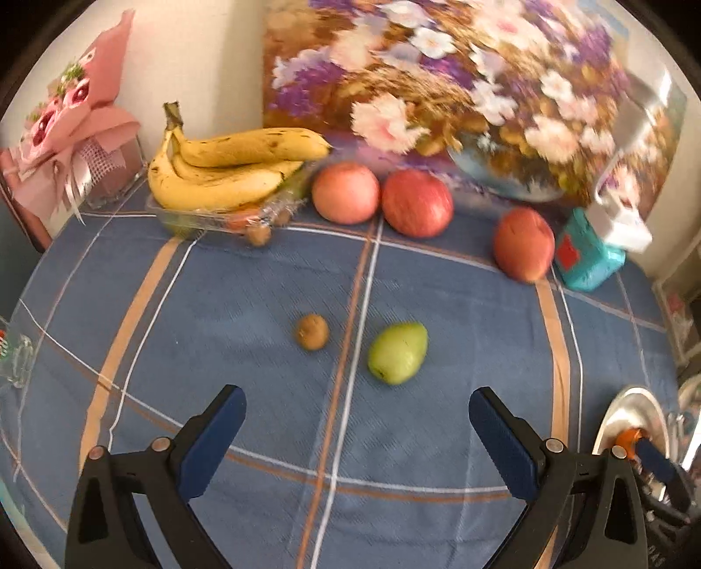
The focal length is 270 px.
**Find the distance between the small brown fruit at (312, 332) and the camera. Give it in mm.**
around 199 mm

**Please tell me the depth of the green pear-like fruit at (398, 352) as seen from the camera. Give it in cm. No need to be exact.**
around 18 cm

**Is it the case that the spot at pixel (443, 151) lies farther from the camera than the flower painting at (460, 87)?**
yes

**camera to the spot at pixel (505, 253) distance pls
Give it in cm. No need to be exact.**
around 25 cm

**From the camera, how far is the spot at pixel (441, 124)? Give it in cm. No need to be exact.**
around 24 cm

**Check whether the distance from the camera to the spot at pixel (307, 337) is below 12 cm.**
no

